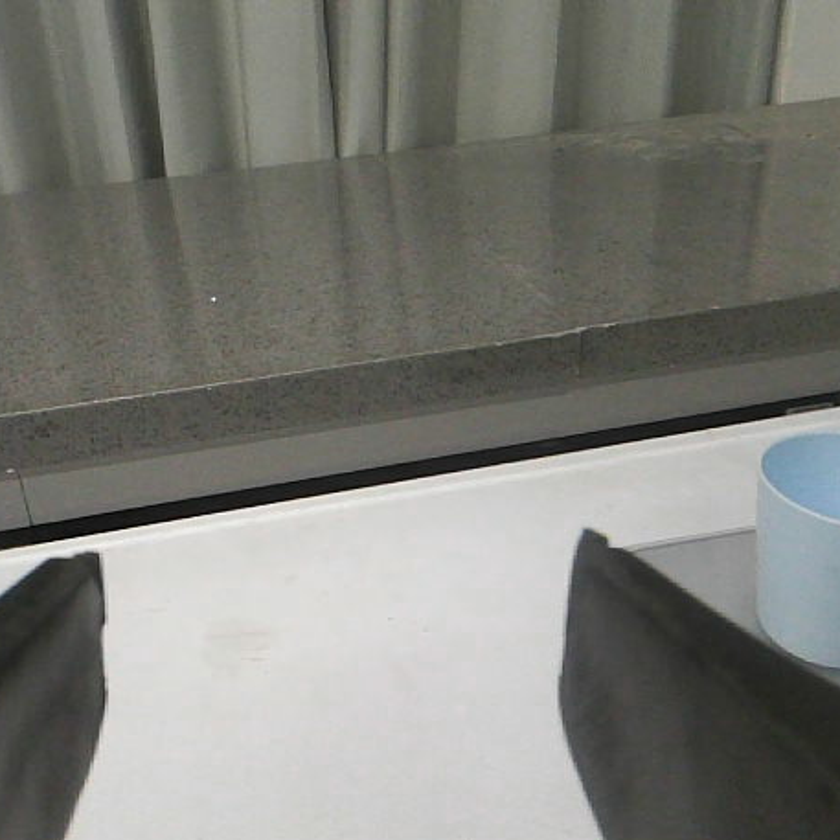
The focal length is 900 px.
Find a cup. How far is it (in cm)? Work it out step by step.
Location: (837, 495)
Opposite edges: (837, 434), (837, 666)
Size in the image = 666 - 434 = 232 px
True size ~ 10.1 cm
Distance = focal length * true size / size in the image = 900 * 10.1 / 232 = 39.2 cm
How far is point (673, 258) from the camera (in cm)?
70.7
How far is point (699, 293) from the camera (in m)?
0.639
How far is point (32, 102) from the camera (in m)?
1.071
